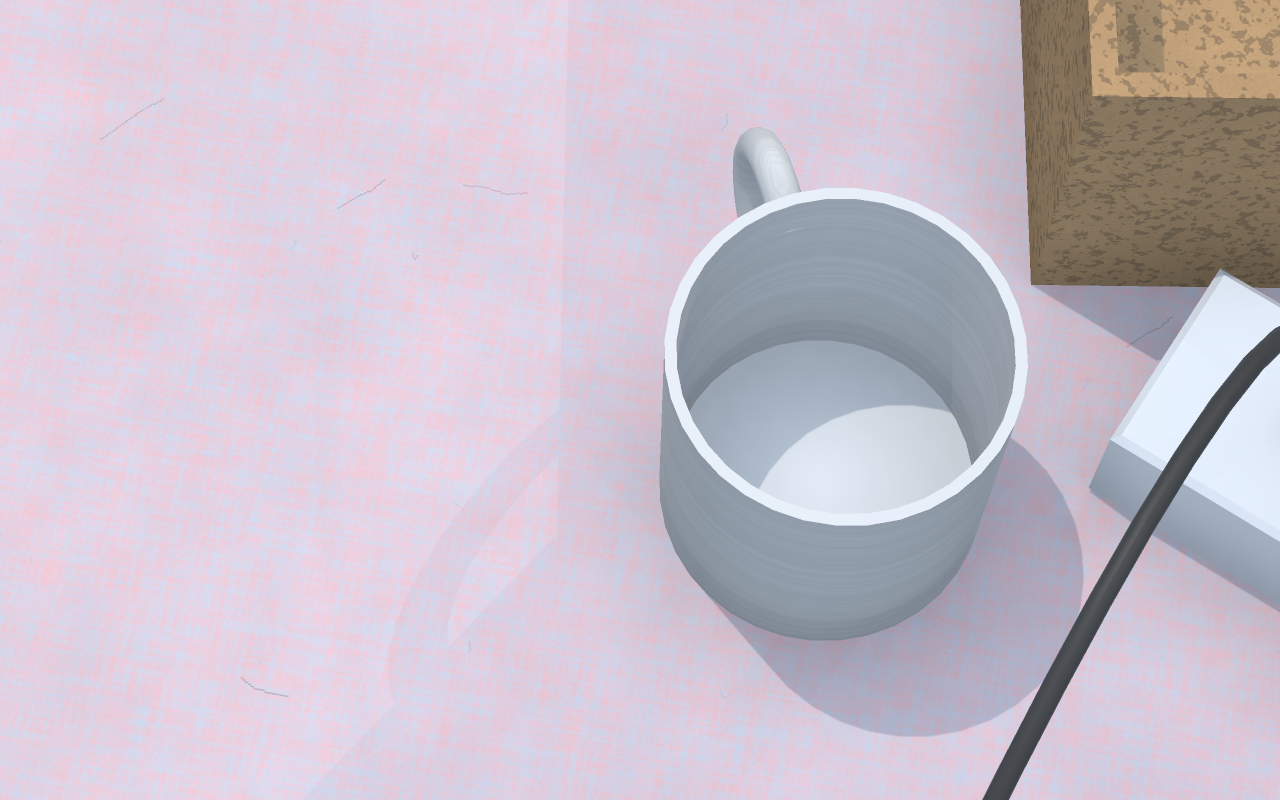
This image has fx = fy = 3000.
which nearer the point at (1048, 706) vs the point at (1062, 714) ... the point at (1048, 706)
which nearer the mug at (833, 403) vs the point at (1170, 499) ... the point at (1170, 499)
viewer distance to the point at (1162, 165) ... 781 mm
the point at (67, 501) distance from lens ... 832 mm
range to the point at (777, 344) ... 844 mm
